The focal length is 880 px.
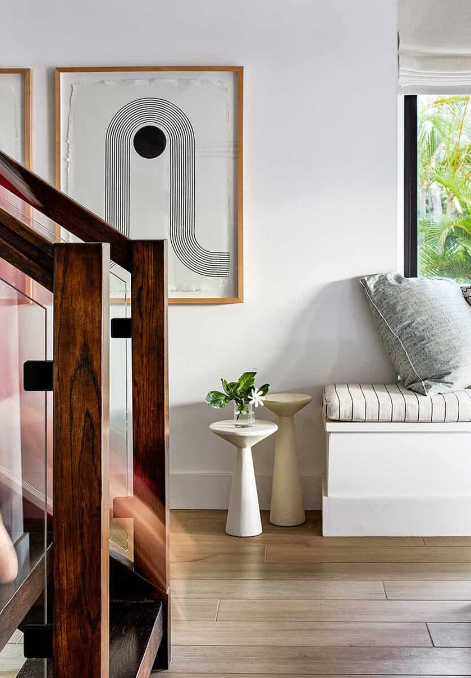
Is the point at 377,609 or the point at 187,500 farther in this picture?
the point at 187,500

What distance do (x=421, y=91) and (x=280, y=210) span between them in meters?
0.85

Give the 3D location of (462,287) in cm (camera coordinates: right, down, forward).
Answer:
(99, -22, 380)

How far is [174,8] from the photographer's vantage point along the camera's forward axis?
362cm

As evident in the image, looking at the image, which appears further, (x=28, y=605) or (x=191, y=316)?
(x=191, y=316)

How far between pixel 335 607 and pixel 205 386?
1334 mm

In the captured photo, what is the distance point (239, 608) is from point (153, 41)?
7.53 ft

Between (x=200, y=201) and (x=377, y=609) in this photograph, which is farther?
(x=200, y=201)

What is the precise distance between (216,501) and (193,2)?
212cm

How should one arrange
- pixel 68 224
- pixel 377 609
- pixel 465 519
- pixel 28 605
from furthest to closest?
pixel 465 519
pixel 377 609
pixel 68 224
pixel 28 605

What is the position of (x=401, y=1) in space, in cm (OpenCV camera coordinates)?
(73, -149, 376)

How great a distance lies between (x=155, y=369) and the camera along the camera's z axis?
7.29ft

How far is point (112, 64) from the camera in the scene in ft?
12.0

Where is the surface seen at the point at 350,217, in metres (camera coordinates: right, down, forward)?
(0.49, -0.52, 3.69)

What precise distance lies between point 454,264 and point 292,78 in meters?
1.15

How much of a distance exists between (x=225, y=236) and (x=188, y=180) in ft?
0.93

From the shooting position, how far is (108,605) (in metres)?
1.55

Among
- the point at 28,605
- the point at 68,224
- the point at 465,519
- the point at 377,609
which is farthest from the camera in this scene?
the point at 465,519

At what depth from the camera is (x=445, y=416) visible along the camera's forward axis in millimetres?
3343

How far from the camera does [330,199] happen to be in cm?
369

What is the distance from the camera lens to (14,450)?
1536 mm

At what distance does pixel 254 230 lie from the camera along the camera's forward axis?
3.71 m

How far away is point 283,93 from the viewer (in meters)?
3.64
